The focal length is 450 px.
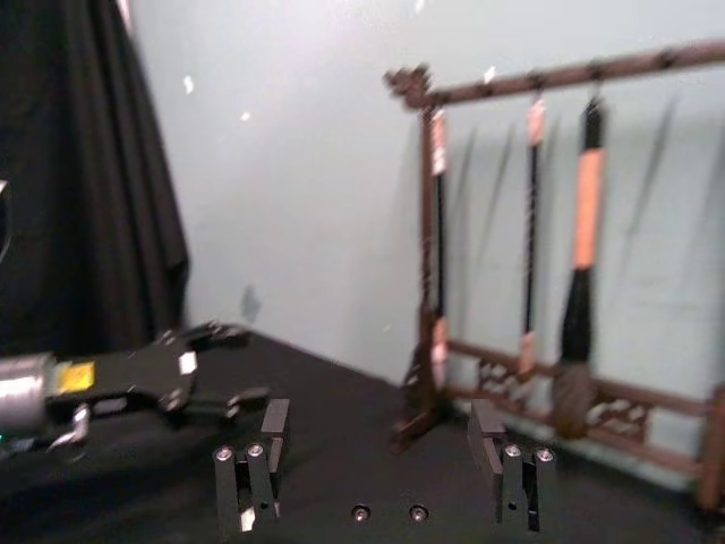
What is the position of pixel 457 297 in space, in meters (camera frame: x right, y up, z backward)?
(0.108, -0.028, -0.495)

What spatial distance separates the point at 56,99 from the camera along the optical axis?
822 mm

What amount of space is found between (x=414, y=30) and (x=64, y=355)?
34.09 inches

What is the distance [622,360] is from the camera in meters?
0.383

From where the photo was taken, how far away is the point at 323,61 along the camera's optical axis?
1.895 ft

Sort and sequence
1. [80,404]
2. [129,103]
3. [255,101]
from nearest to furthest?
[80,404], [255,101], [129,103]

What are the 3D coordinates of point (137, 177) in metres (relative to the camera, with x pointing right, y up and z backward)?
(-0.447, 0.191, -0.893)

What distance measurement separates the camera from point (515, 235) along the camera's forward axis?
435 millimetres

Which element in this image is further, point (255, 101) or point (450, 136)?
point (255, 101)

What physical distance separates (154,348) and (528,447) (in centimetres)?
35.6

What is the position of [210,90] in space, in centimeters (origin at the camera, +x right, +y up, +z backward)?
(-26.4, 32.2, -78.2)

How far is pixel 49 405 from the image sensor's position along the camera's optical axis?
0.994 feet

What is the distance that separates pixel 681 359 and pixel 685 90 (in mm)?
205

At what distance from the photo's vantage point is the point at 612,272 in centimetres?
37.6

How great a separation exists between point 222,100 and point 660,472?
77.8 centimetres

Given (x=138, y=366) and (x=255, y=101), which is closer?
(x=138, y=366)

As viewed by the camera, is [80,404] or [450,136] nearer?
[80,404]

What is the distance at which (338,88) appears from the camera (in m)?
0.569

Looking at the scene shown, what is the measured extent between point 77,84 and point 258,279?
510mm

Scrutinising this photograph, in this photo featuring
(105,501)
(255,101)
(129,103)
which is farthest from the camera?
(129,103)

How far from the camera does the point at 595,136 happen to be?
0.995 ft

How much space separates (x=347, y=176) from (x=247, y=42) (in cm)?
29.4

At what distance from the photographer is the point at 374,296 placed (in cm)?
58.9
